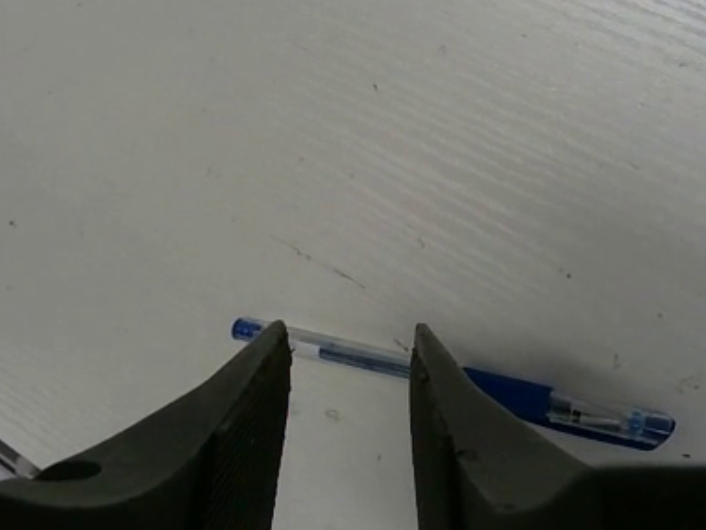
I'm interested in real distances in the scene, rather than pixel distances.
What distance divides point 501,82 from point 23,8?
0.188 metres

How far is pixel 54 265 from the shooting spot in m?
0.299

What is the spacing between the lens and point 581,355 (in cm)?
22.1

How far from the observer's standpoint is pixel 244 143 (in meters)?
0.252

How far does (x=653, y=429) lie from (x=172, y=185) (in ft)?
0.601

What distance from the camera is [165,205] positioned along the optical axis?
0.271 metres

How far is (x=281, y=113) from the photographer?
245 mm

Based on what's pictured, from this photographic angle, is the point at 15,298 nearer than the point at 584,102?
No

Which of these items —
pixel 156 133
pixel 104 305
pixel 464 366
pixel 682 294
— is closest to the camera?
pixel 682 294

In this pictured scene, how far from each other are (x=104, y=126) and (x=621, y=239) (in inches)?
7.48

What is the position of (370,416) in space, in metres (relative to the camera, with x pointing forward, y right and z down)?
(0.255, 0.006, 0.053)

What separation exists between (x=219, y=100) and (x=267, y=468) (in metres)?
0.163

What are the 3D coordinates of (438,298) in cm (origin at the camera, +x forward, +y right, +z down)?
(23.6, 2.8, 1.1)

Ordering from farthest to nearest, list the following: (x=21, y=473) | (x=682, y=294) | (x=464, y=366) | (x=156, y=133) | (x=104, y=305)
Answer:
(x=21, y=473), (x=104, y=305), (x=156, y=133), (x=464, y=366), (x=682, y=294)

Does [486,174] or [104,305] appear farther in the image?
[104,305]

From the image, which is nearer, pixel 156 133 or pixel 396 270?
pixel 396 270

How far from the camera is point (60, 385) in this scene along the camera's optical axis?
0.312m

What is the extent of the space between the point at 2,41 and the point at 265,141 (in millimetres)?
122

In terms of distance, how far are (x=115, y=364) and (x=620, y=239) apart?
201 millimetres

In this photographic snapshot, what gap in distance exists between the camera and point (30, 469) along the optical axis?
0.331 meters

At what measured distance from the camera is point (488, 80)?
0.215 m

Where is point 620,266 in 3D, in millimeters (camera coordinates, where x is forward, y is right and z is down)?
(211, 79, 1)

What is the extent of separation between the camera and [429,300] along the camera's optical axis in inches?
9.33
